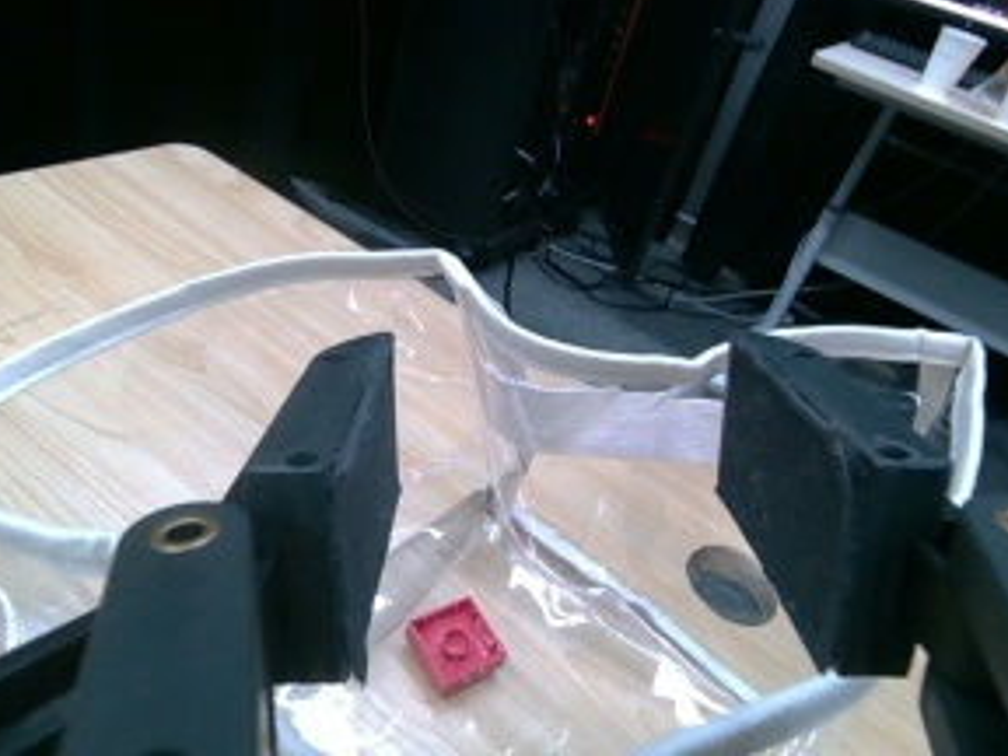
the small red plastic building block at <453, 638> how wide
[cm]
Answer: 3.2
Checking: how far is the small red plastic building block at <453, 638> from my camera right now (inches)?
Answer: 12.6
